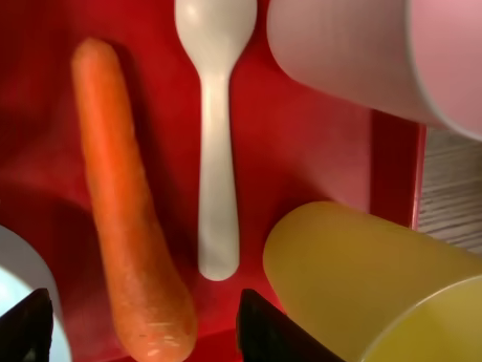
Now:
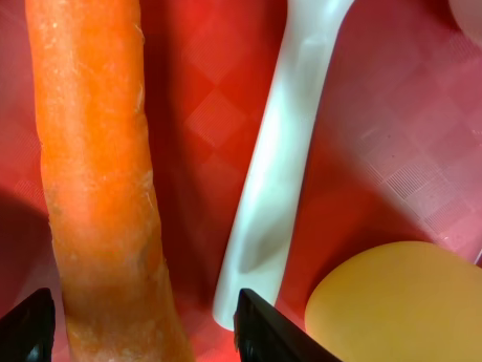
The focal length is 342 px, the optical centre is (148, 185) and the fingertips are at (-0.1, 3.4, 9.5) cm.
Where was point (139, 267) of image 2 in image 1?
[143, 219]
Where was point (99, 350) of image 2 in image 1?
[126, 274]
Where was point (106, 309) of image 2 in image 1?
[127, 244]
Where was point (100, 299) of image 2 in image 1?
[123, 239]
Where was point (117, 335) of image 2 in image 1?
[135, 262]
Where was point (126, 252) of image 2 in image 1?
[134, 210]
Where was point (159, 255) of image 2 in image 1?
[154, 216]
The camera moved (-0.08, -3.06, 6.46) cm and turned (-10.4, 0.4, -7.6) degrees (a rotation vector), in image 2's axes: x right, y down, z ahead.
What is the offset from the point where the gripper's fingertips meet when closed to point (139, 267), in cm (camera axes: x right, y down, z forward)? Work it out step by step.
In image 1: (143, 219)
Lens distortion: small
Corrected for the turn = (143, 219) rotated by (10.4, -0.4, 7.6) degrees = (140, 156)
Parallax in y = 156 − 267 = -111 px
Pixels from centre = 156 − 185 = -29 px
Depth = (focal length × move down − pixels from centre × move ahead) ÷ parallax = (342 × (-3.06) − (-29) × 6.46) ÷ (-111) = (-1046.52 − (-187.34)) ÷ (-111) = -859.18 ÷ (-111) = 7.7 cm
Right of the camera = (x − centre x) × depth ÷ focal length = (139 − 148) × 7.7 ÷ 342 = -0.2 cm
Down from the camera = (y − centre y) × depth ÷ focal length = (267 − 185) × 7.7 ÷ 342 = 1.8 cm
From the fingertips = (right, down, depth) − fingertips = (-0.2, 1.8, 7.7) − (-0.1, 3.4, 9.5) = (-0.1, -1.6, -1.8) cm
Between the fingers? no
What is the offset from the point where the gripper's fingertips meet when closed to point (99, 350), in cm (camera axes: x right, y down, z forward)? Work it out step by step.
In image 1: (126, 274)
Lens distortion: small
Corrected for the turn = (126, 274) rotated by (10.4, -0.4, 7.6) degrees = (117, 207)
Parallax in y = 207 − 350 = -143 px
Pixels from centre = 207 − 185 = 22 px
Depth = (focal length × move down − pixels from centre × move ahead) ÷ parallax = (342 × (-3.06) − 22 × 6.46) ÷ (-143) = (-1046.52 − 142.12) ÷ (-143) = -1188.64 ÷ (-143) = 8.3 cm
Right of the camera = (x − centre x) × depth ÷ focal length = (99 − 148) × 8.3 ÷ 342 = -1.2 cm
Down from the camera = (y − centre y) × depth ÷ focal length = (350 − 185) × 8.3 ÷ 342 = 4.0 cm
From the fingertips = (right, down, depth) − fingertips = (-1.2, 4.0, 8.3) − (-0.1, 3.4, 9.5) = (-1.1, 0.6, -1.2) cm
Between the fingers? yes
